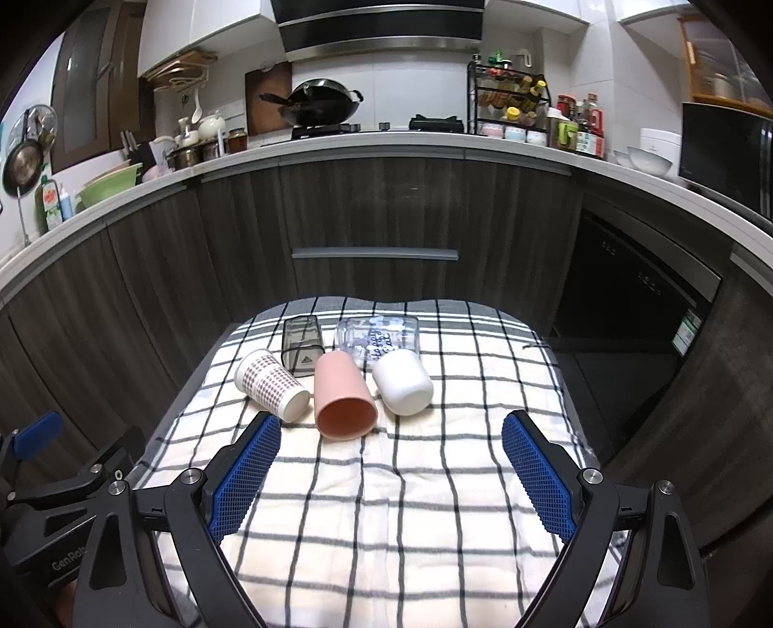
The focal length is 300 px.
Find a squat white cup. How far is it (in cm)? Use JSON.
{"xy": [403, 387], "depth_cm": 35.1}
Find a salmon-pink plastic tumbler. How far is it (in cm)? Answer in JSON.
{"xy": [342, 396], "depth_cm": 31.4}
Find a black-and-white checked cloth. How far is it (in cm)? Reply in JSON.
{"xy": [396, 507], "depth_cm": 27.5}
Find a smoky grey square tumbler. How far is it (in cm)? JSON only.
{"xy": [301, 346], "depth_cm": 41.5}
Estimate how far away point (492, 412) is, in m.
0.376
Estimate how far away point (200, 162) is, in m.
1.155
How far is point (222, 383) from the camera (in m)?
0.421
